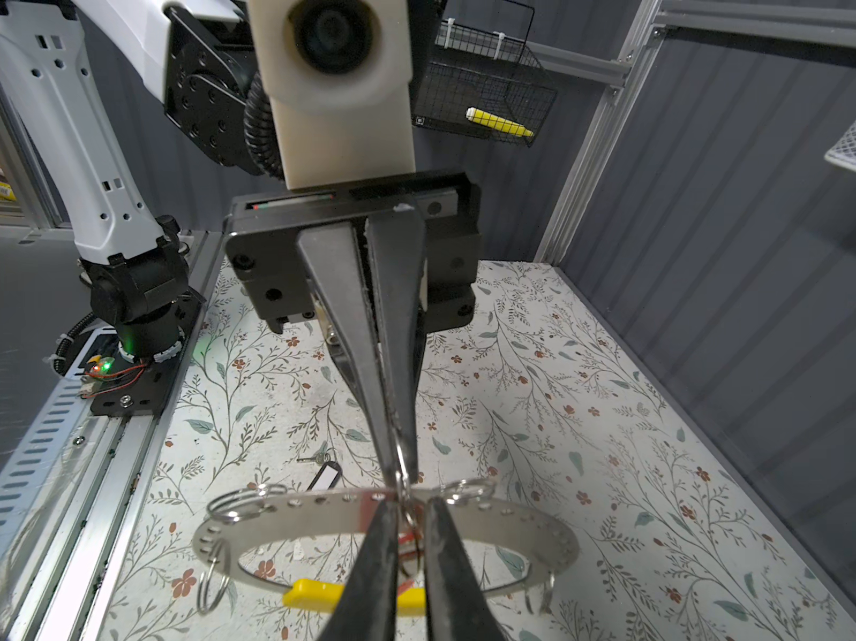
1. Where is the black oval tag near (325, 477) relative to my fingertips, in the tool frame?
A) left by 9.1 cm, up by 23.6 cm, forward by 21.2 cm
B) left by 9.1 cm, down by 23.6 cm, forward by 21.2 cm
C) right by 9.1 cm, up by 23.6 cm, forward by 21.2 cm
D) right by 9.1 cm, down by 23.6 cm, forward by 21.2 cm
B) left by 9.1 cm, down by 23.6 cm, forward by 21.2 cm
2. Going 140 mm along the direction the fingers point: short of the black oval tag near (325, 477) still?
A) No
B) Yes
B) Yes
